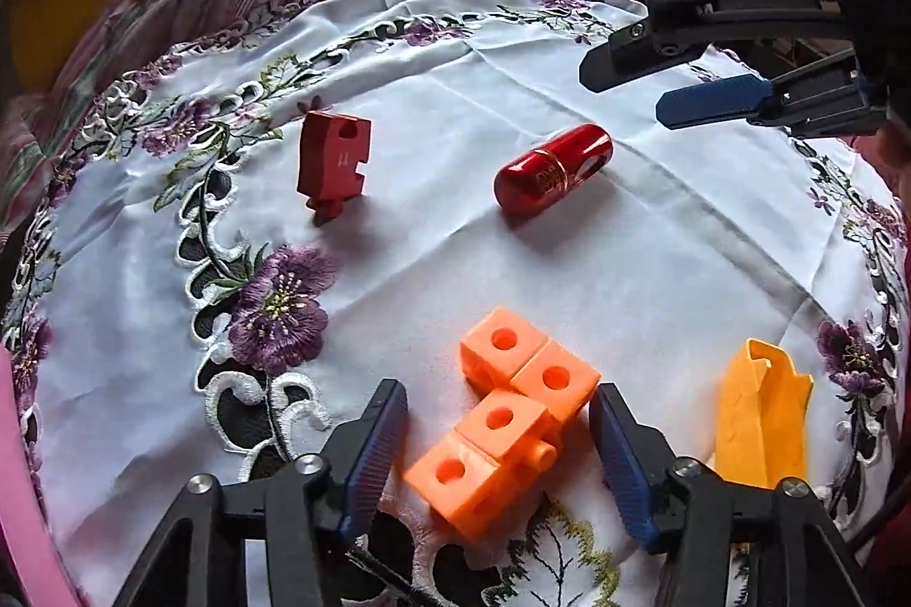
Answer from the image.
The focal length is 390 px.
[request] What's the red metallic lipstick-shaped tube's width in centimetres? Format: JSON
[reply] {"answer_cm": 2.4}
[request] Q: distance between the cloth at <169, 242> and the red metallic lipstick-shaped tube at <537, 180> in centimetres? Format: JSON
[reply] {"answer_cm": 18.7}
